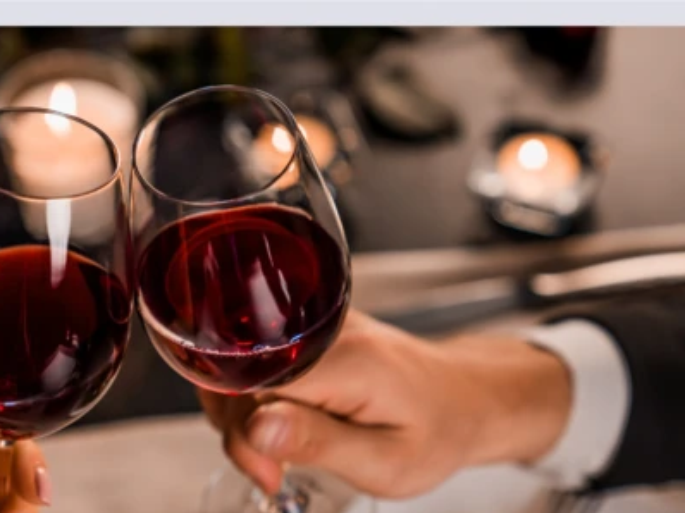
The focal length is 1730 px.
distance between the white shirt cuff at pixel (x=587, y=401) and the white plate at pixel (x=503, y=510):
6.9 centimeters
